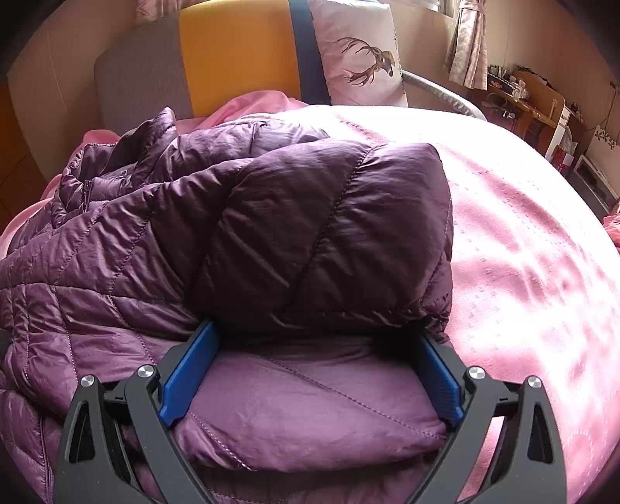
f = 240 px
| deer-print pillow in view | yes |
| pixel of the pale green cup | pale green cup not found |
